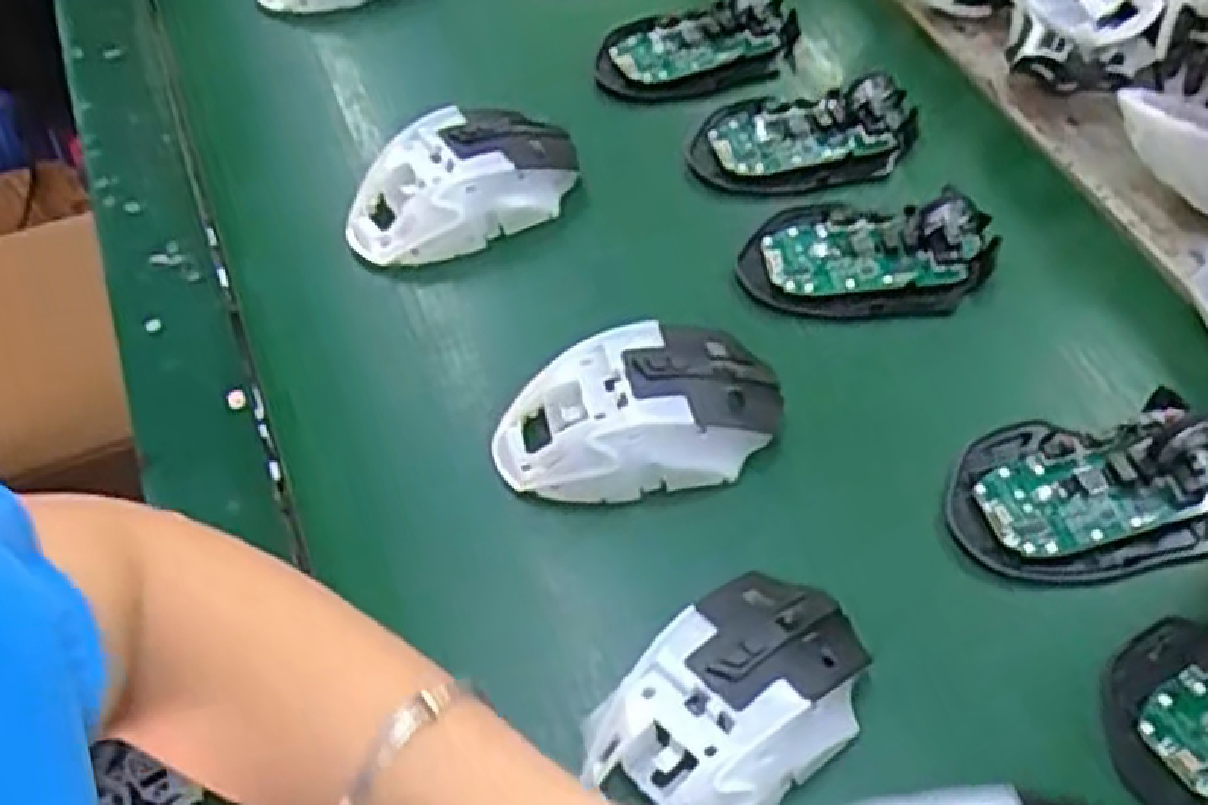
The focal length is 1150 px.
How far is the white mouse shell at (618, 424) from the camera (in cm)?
46.6
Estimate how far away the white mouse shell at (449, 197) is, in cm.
55.1
